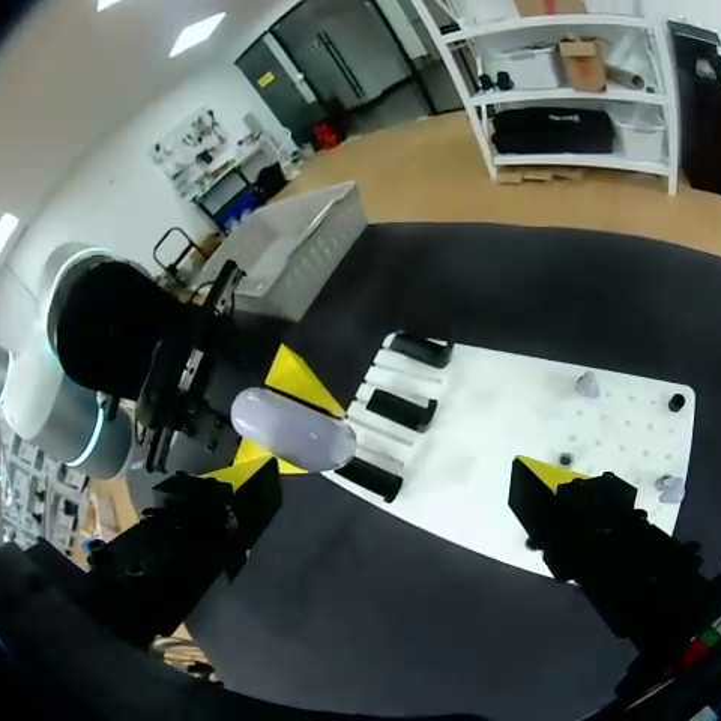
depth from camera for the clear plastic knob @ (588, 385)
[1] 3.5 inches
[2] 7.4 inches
2
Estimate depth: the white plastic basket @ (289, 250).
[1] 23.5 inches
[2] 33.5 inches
1
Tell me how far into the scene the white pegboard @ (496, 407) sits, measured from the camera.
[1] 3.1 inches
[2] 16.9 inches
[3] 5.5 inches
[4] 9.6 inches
4
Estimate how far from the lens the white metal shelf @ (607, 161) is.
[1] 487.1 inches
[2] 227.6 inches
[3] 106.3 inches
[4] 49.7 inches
4
